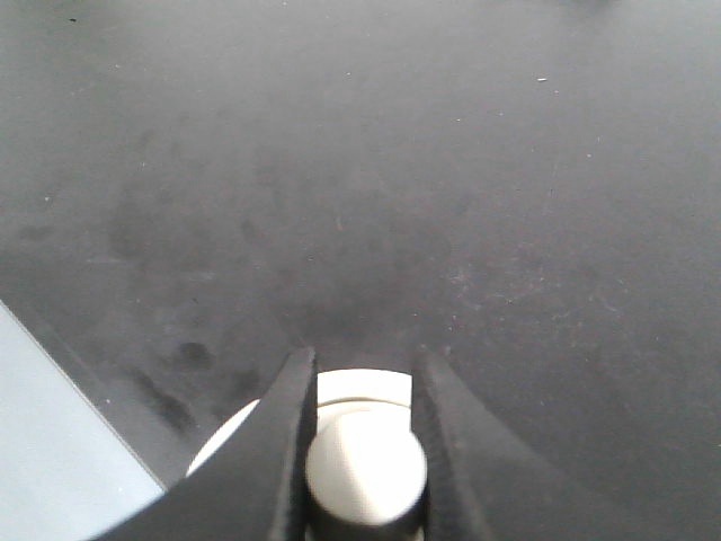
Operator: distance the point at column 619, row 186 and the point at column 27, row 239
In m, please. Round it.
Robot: Best guess: 0.42 m.
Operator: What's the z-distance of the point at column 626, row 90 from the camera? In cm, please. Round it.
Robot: The camera is 50 cm from the point at column 626, row 90.
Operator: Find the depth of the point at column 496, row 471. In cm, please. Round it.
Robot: Roughly 7 cm from the viewpoint.
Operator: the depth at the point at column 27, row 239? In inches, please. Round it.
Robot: Its depth is about 15 in.
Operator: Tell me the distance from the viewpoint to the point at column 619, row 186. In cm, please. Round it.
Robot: About 41 cm from the camera.
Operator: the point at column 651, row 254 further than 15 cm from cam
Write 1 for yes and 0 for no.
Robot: 1
